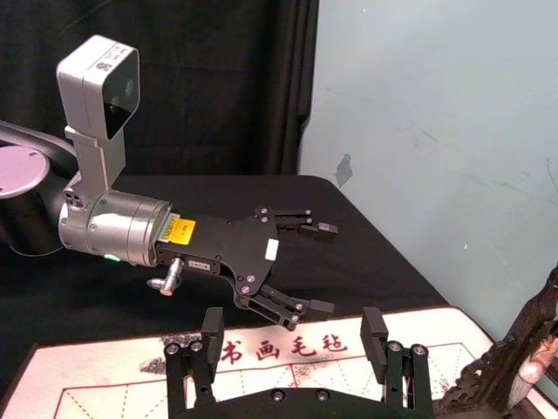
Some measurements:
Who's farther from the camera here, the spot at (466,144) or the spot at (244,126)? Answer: It would be the spot at (244,126).
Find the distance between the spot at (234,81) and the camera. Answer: About 33.8 inches from the camera.
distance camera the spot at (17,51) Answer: The camera is 26.1 inches from the spot at (17,51).
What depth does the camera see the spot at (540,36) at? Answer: 12.9 inches.
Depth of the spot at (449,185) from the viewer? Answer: 17.5 inches or so.
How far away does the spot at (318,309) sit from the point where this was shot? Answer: Close to 10.0 inches.
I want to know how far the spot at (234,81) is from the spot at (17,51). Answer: Close to 17.6 inches.
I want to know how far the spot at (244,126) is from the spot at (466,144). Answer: Looks like 24.2 inches.
